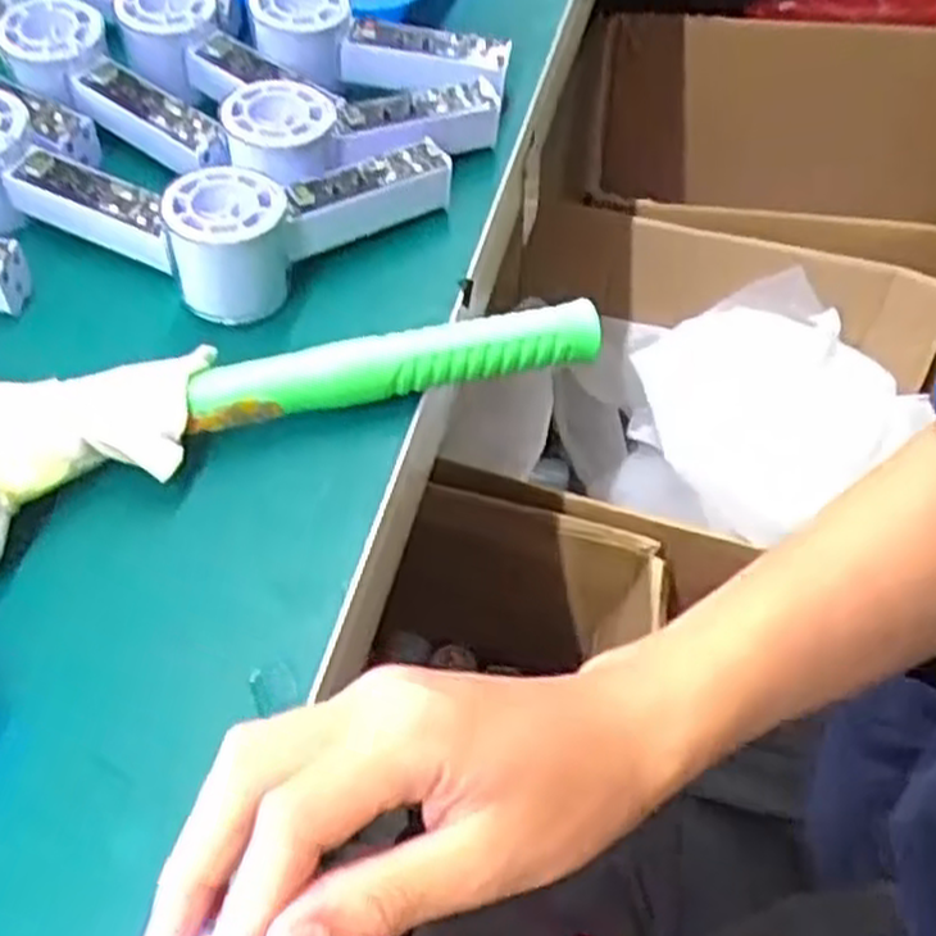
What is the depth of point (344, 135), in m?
0.52
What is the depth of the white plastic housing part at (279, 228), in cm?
50.3
